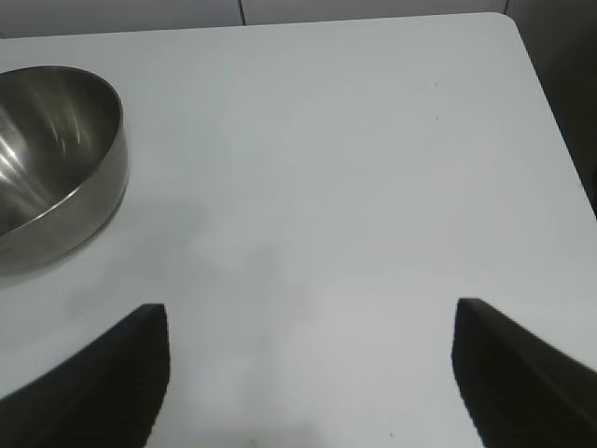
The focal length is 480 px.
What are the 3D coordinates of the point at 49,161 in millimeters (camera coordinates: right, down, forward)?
(-245, -51, 469)

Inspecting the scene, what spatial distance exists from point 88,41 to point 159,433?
530 millimetres

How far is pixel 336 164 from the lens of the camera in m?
0.465

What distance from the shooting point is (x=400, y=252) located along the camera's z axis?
0.395 metres

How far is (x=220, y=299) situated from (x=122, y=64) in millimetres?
371

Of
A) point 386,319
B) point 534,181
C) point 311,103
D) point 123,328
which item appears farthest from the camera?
point 311,103

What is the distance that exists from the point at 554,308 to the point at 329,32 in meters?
0.432

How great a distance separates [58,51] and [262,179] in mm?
368

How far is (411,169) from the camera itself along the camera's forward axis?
0.455 metres

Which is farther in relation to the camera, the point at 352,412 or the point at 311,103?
the point at 311,103

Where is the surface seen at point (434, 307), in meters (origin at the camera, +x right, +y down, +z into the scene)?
(0.100, 0.071, 0.362)

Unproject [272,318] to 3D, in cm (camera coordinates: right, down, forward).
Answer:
(-2.2, 7.9, 36.1)

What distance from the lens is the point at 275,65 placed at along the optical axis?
0.580 m

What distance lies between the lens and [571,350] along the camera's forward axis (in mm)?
336

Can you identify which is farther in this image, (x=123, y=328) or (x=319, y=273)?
(x=319, y=273)

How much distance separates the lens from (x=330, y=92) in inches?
21.23

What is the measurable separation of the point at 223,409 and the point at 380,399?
104 millimetres

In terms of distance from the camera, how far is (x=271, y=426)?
1.018 feet

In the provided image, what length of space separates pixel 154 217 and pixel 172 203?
0.070 feet

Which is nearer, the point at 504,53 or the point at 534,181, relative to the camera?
the point at 534,181

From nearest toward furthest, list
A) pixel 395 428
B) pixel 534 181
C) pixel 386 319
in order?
pixel 395 428
pixel 386 319
pixel 534 181

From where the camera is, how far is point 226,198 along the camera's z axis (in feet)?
1.455

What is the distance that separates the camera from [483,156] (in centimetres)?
46.1
